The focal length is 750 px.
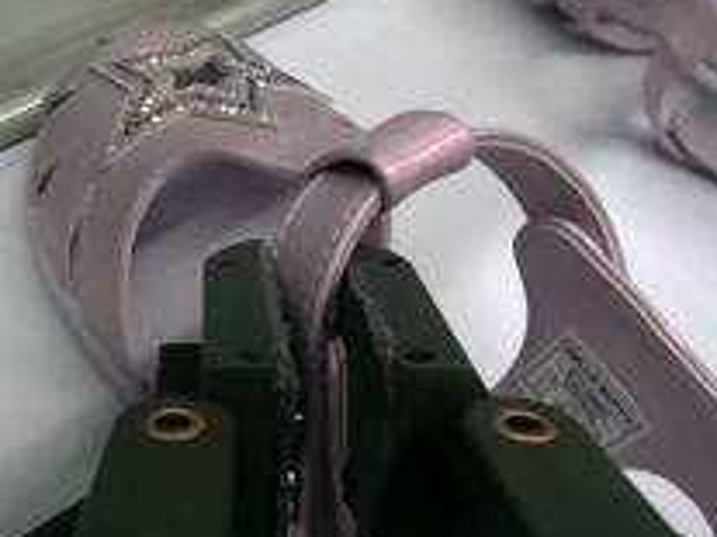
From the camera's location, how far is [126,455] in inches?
2.50

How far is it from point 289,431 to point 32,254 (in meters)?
0.113

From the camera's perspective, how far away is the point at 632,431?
0.111 metres

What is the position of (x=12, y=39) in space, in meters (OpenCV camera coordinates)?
(-0.101, -0.067, 0.205)

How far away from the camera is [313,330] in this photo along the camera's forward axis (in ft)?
0.298

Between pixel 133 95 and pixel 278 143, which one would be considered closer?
pixel 278 143

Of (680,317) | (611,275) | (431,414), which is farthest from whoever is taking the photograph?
(680,317)

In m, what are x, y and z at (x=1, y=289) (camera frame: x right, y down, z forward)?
(-0.080, 0.005, 0.159)

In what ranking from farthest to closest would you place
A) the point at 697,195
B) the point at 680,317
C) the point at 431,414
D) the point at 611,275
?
the point at 697,195 → the point at 680,317 → the point at 611,275 → the point at 431,414

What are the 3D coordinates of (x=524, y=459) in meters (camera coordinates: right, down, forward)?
(0.014, 0.016, 0.068)

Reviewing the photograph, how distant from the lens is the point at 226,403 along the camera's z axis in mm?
75

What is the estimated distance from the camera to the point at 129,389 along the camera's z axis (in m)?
0.138

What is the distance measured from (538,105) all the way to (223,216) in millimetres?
141

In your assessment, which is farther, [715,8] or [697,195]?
[697,195]

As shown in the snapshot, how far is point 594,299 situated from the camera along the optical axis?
0.359ft

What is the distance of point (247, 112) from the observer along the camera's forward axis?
0.450 ft

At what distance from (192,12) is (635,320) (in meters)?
0.175

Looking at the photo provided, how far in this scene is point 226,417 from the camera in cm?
6.9

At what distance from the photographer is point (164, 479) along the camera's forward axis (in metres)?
0.061

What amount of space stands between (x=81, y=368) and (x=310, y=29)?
145mm

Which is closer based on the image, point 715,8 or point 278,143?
point 278,143

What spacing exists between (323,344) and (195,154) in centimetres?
4.4

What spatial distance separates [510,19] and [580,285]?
0.195 metres
